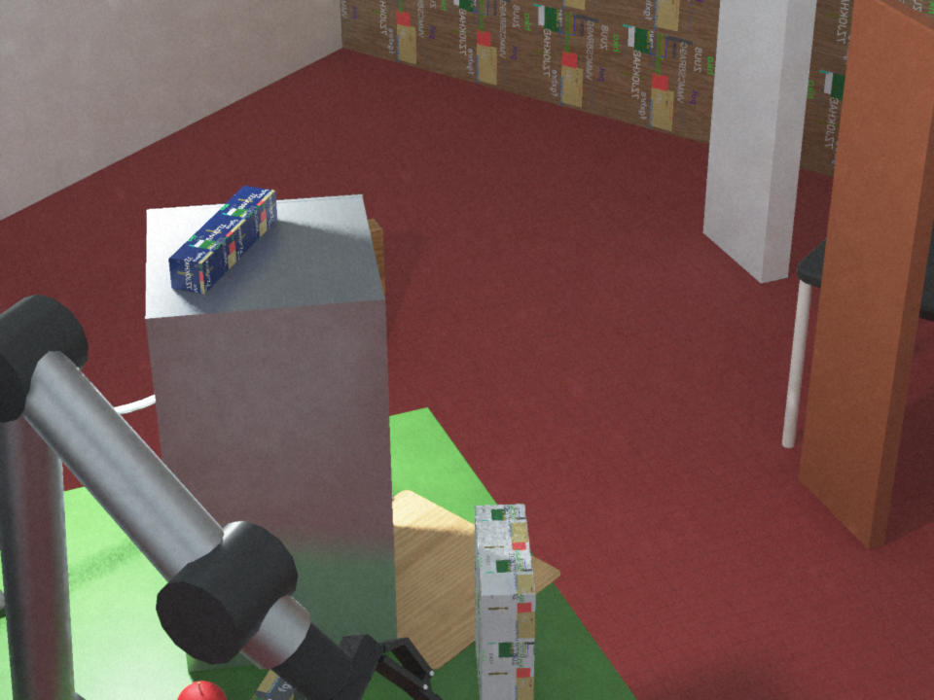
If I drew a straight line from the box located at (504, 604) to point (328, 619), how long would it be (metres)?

0.3 metres.

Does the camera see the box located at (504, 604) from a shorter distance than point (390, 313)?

Yes.

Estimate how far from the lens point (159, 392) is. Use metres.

1.9 metres.

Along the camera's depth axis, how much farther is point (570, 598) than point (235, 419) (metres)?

1.6 metres.

